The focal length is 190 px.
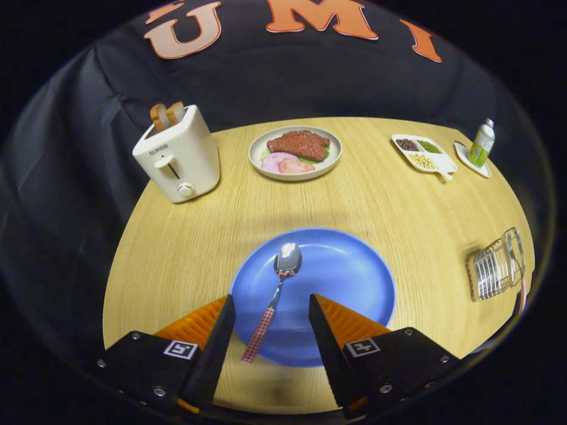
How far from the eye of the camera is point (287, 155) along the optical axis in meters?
0.410

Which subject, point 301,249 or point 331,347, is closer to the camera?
point 331,347

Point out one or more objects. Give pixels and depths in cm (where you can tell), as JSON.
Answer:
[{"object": "wooden table", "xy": [172, 254], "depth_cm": 30.5}, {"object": "blue plate", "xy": [355, 277], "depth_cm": 23.8}, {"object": "small green bottle", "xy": [481, 143]}]

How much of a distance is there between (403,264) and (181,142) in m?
0.420

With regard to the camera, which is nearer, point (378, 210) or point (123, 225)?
point (378, 210)

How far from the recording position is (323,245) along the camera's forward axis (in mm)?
275

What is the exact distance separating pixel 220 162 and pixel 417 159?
489mm

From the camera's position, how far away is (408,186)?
33.2 cm

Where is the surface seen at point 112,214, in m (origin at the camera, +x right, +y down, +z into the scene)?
(-0.680, 0.000, 0.550)

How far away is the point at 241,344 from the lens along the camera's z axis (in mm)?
198

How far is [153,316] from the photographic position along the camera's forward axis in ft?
0.748

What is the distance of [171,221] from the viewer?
1.171 feet

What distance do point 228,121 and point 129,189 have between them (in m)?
0.517

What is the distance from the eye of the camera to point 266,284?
0.816ft

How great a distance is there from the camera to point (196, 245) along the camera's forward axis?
31.2 centimetres

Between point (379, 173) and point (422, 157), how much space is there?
0.150m

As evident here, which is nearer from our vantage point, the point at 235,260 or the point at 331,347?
the point at 331,347

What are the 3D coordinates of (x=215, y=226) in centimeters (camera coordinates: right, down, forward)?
(-12.4, 3.0, 33.6)
